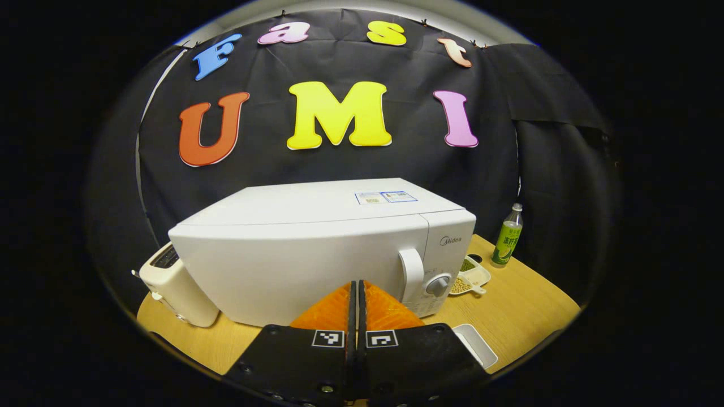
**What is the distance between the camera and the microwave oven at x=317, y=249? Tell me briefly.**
Close to 6.3 inches.

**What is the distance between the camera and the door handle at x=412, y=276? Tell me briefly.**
Close to 6.3 inches.

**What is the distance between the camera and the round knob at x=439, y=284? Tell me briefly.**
Close to 8.0 inches.

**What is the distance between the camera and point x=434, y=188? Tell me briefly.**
Close to 25.5 inches.

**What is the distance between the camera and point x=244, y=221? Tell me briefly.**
Close to 6.8 inches.

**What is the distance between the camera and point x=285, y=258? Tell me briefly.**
Close to 6.3 inches.

